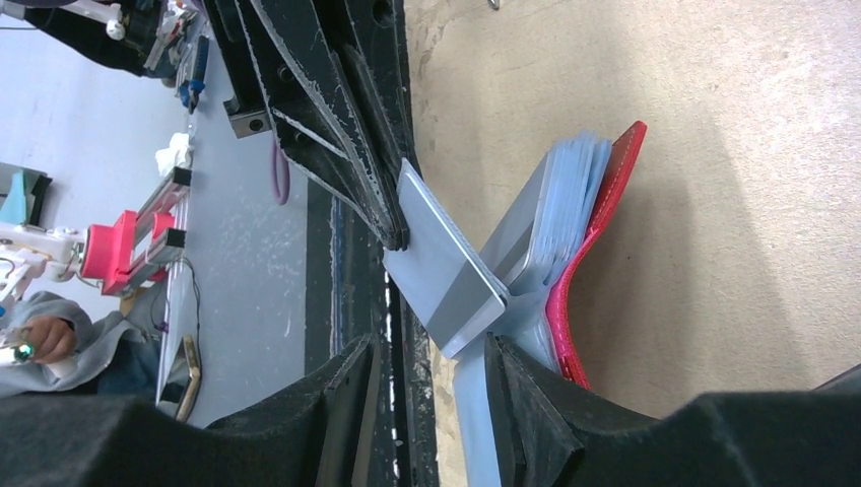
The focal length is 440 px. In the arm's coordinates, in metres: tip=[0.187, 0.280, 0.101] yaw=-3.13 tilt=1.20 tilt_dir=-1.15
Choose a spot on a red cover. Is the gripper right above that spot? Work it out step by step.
Red cover: at (625, 147)
Going straight down, the gripper lands at: (460, 358)
Error right in the picture ≈ 0.059 m
Error up in the picture ≈ 0.068 m
Picture right, in the arm's axes = (cos(yaw), sin(yaw)) = (cos(-3.13), sin(-3.13)) = (-1.000, -0.012)
Picture up, in the arm's axes = (-sin(yaw), cos(yaw)) = (0.012, -1.000)
Move = error right × picture right + error up × picture up = 0.059 × (-1.000, -0.012) + 0.068 × (0.012, -1.000) = (-0.058, -0.069) m
Goal = tip + move = (0.187, 0.280) + (-0.058, -0.069) = (0.129, 0.211) m
Length of the move = √((-0.058)² + (-0.069)²) = 0.090 m
Lined up (within 0.02 m)? 0.090 ≥ 0.02, so no
